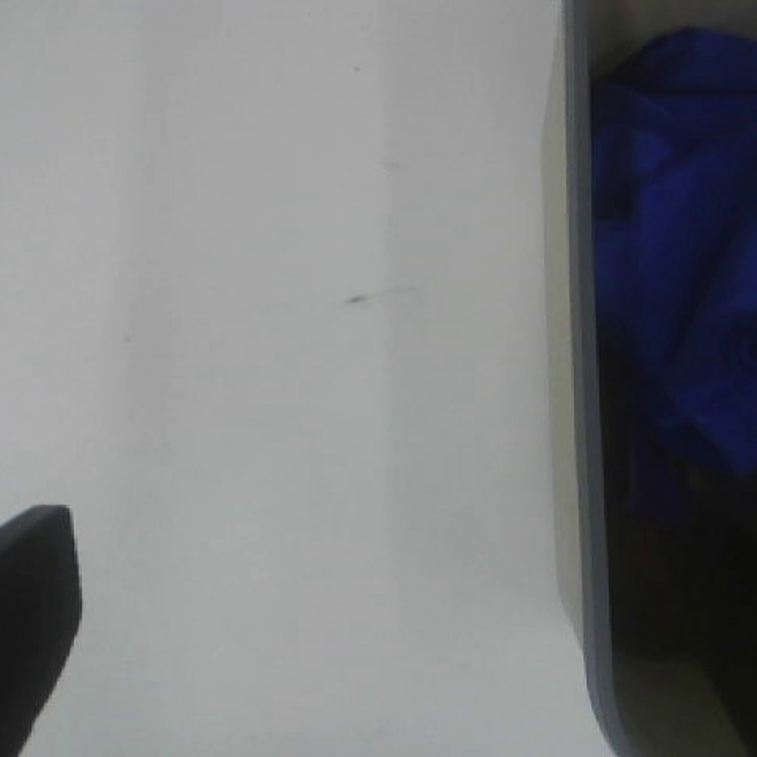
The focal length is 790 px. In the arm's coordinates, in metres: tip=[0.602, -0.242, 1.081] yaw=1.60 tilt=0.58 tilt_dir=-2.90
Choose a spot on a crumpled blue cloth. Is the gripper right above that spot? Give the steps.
Crumpled blue cloth: at (729, 300)
Where the gripper would land: (439, 522)
Gap right in the picture ≈ 0.137 m
Gap up in the picture ≈ 0.103 m
Picture right, in the arm's axes = (cos(yaw), sin(yaw)) = (cos(1.60), sin(1.60)) = (-0.029, 1.000)
Picture up, in the arm's axes = (-sin(yaw), cos(yaw)) = (-1.000, -0.029)
Move = gap right × picture right + gap up × picture up = 0.137 × (-0.029, 1.000) + 0.103 × (-1.000, -0.029) = (-0.107, 0.134) m
Goal = tip + move = (0.602, -0.242) + (-0.107, 0.134) = (0.495, -0.108) m
Length of the move = √((-0.107)² + 0.134²) = 0.171 m
Lined up (within 0.02 m)? 0.171 ≥ 0.02, so no
